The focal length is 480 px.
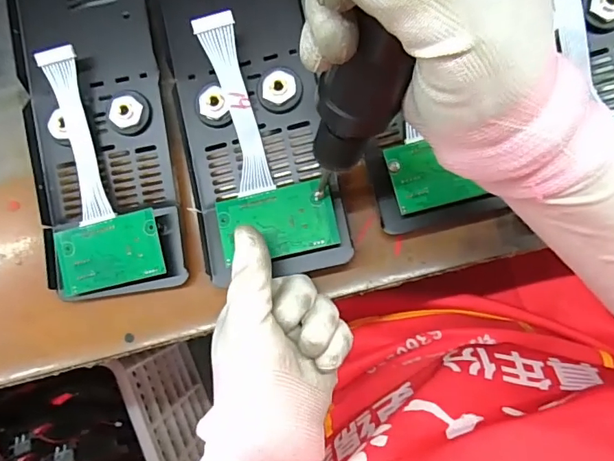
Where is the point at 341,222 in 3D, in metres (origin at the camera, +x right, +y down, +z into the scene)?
(0.022, -0.005, 0.311)

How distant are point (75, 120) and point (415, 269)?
253 mm

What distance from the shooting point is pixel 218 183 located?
0.326 m

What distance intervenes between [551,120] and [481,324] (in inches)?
12.51

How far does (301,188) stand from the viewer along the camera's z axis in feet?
1.023

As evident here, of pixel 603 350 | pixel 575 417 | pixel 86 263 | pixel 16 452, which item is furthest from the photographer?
pixel 16 452

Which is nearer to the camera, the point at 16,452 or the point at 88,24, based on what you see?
the point at 88,24

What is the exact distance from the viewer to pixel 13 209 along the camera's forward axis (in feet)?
1.136

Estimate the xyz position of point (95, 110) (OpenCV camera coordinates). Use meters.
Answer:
(-0.149, -0.084, 0.334)

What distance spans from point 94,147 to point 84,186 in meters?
0.028

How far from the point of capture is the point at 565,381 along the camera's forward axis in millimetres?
334

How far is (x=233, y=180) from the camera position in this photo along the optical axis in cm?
32.2

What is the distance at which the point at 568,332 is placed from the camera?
1.371 ft

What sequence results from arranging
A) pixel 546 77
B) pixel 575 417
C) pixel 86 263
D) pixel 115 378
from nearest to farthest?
pixel 546 77 < pixel 575 417 < pixel 86 263 < pixel 115 378

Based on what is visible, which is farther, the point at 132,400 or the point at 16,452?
the point at 132,400

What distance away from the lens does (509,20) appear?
0.154 meters

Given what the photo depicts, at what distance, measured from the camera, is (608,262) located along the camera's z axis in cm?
23.2

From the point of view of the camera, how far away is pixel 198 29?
11.76 inches

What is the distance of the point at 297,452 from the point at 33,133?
27.4 cm

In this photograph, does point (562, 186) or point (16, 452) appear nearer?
point (562, 186)

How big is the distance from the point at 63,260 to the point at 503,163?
279 millimetres

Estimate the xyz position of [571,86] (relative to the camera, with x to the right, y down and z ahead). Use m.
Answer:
(0.096, -0.052, 0.180)

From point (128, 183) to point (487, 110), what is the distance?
250 millimetres
